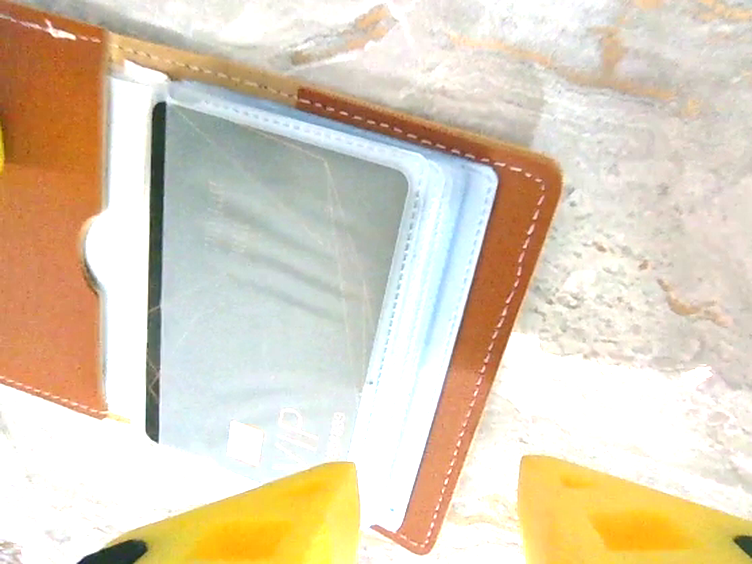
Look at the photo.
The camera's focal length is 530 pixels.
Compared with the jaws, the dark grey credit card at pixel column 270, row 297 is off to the left.
